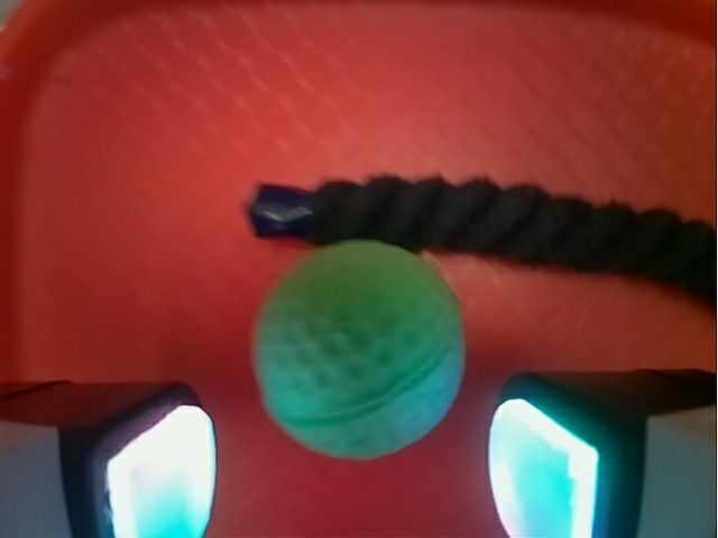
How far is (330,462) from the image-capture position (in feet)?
0.334

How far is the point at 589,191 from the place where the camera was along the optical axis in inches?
3.70

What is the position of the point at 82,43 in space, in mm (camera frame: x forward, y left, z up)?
(98, 75, 67)

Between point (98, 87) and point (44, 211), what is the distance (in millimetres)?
39

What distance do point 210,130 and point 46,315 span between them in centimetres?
7.3

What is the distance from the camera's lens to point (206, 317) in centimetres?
10.2

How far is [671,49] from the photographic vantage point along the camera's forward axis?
9.0cm

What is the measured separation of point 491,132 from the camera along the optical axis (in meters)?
0.095

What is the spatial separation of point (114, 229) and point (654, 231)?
5.47 inches

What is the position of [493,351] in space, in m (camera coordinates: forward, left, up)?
(0.097, -0.040, -0.020)

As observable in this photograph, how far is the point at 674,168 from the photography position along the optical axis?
0.092 meters

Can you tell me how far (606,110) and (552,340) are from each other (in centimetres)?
6.3

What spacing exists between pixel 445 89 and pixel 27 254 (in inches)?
5.05

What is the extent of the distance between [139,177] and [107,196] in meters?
0.011

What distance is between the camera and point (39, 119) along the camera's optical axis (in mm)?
100

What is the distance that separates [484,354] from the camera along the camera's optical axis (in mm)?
97

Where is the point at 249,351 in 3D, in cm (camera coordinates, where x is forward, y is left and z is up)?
(10.1, 2.5, -2.1)

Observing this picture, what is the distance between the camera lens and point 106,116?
3.93 inches
